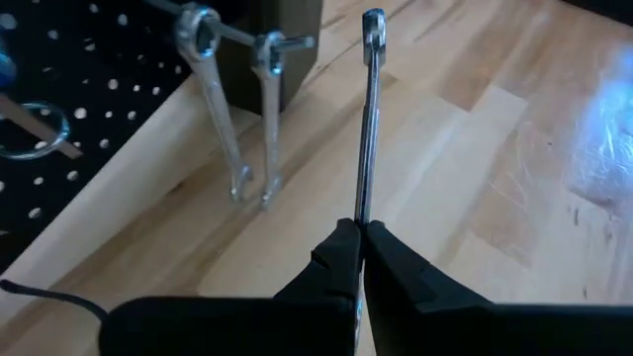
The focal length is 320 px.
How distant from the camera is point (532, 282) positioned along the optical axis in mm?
203

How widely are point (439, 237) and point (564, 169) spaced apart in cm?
13.3

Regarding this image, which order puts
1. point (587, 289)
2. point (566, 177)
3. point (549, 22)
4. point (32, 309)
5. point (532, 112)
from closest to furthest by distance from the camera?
1. point (32, 309)
2. point (587, 289)
3. point (566, 177)
4. point (532, 112)
5. point (549, 22)

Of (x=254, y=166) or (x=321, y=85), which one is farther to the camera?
(x=321, y=85)

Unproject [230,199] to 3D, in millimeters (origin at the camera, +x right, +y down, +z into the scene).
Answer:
(-61, 12, 220)

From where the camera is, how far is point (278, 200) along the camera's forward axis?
0.223 m

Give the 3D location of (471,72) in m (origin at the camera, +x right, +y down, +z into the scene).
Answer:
(0.151, -0.108, 0.316)

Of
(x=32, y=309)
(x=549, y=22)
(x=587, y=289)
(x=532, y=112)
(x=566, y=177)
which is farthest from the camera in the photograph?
(x=549, y=22)

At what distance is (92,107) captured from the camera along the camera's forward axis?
18.5 cm

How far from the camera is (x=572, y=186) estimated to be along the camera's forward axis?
0.811 ft

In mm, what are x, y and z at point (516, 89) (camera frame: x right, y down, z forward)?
(191, -89, 307)

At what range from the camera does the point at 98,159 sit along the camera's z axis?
0.653ft

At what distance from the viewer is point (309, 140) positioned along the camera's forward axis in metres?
0.254

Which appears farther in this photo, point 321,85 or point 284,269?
point 321,85

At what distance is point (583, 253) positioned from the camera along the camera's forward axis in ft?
0.710

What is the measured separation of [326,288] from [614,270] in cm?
24.9

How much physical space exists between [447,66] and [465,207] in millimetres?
162

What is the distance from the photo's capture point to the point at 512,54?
0.338 meters

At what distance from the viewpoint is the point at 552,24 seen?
1.244ft

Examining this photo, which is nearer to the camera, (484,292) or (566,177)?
(484,292)

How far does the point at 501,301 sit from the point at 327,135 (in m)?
0.165

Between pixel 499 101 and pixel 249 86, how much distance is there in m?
0.228

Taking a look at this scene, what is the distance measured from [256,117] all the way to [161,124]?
7.5cm
